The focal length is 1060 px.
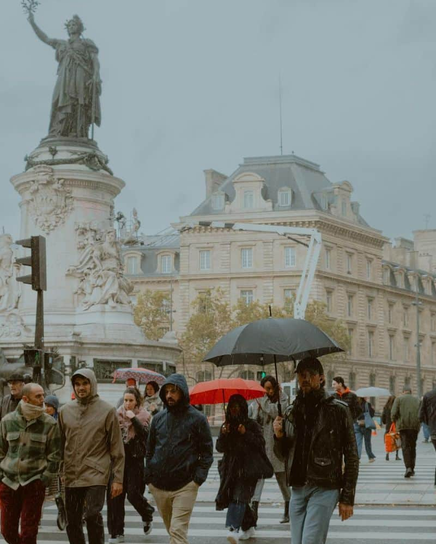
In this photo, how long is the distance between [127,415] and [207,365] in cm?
6164

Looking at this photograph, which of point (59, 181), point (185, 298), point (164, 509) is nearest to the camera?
point (164, 509)

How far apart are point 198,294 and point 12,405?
213 feet

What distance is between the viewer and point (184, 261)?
79.5 m

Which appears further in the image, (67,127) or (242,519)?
(67,127)

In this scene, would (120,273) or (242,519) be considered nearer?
(242,519)

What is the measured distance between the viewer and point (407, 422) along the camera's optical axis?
1943 cm

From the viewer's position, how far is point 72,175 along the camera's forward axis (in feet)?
111

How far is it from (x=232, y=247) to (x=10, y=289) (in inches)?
1755

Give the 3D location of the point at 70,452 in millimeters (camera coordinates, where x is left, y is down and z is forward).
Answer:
(1244, 1523, 8850)

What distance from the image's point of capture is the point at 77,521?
28.8 feet

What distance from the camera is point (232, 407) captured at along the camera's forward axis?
1127 cm

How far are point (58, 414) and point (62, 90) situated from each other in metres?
27.3

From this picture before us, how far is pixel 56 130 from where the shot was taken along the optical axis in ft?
115

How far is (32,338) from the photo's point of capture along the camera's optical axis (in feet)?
106

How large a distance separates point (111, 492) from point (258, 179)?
7118cm

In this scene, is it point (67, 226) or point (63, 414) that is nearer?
point (63, 414)

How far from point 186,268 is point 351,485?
236 ft

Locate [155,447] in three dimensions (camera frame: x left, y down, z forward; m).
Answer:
(0.52, 1.47, 8.79)

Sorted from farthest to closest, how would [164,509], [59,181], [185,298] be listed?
[185,298]
[59,181]
[164,509]

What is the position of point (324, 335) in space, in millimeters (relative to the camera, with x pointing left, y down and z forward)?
(-1054, 628, 10491)

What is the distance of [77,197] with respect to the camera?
1338 inches

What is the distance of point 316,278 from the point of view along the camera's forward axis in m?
77.9
